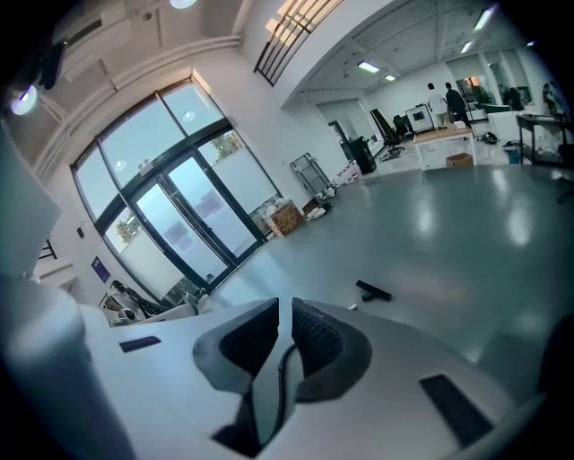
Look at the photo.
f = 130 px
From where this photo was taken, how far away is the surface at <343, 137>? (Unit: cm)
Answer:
385.6 centimetres
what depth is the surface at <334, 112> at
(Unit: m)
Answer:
3.604 metres
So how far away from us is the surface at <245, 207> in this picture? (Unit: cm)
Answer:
275.2 centimetres
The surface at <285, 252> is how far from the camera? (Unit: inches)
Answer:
83.0 inches
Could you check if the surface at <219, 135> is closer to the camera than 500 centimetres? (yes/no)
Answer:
Yes
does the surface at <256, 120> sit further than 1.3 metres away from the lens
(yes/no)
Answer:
Yes
